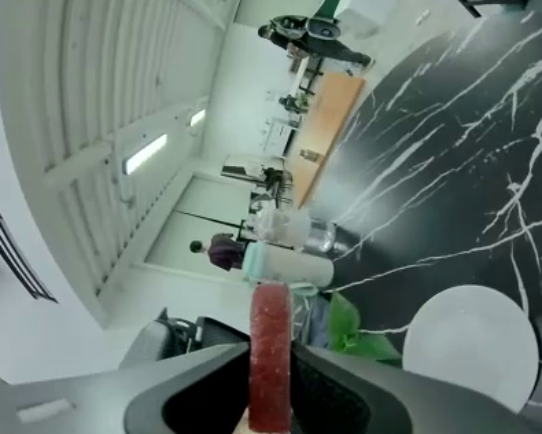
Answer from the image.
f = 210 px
- How far away from the viewer does the point at <170, 279> sit?
- Roughly 349.0 centimeters.
- Based on this photo, what's the distance between the point at <442, 199> and the point at <443, 348>?
- Roughly 19.1 centimeters.
- Okay, how far behind the point at <335, 345> does the point at <124, 180> sit?
- Roughly 266.6 centimeters.
- Is the point at <443, 348> more in the foreground than the point at <442, 199>?
- Yes.
- how far is it the point at <335, 345> to the point at <124, 180>
- Roughly 373.0 centimeters.
- Of the two, the point at <176, 92> and the point at <365, 124>, which is closest to the camera?
- The point at <365, 124>.
